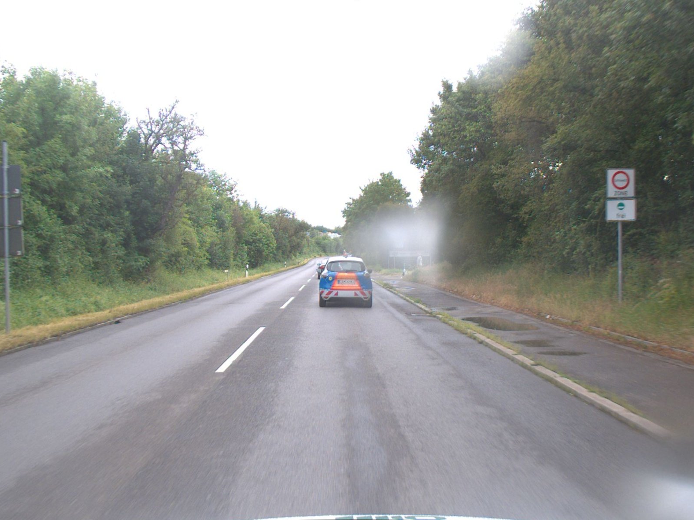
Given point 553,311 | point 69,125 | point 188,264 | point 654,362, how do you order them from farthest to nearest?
point 188,264
point 69,125
point 553,311
point 654,362

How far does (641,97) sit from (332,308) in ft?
33.3

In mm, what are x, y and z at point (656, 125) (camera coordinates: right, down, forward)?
(6637, -2745, 14921)

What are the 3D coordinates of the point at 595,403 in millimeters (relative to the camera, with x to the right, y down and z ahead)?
(2640, 1452, 7431)

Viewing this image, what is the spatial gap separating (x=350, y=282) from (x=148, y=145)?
67.0 ft

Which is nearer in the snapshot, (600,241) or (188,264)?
(600,241)

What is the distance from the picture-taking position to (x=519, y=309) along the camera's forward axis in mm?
19005

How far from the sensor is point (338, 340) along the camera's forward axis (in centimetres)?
1284

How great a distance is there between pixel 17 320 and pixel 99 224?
14442 millimetres

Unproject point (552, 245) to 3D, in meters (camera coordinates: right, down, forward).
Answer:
(6.13, -0.41, 20.81)

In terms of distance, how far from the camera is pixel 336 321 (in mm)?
16825

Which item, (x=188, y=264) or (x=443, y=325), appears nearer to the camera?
(x=443, y=325)

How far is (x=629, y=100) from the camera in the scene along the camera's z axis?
15.0 m

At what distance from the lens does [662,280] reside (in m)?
12.6

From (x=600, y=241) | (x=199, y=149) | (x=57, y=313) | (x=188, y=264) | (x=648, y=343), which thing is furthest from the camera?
(x=188, y=264)

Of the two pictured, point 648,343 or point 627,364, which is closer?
point 627,364

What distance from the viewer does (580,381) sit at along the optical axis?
8.42m

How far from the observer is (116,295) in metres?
26.8

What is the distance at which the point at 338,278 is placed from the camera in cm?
2134

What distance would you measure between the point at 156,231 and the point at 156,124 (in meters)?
5.31

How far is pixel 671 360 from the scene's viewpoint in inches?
384

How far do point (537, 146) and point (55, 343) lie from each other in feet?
50.0

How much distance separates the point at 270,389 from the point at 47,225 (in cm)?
1964
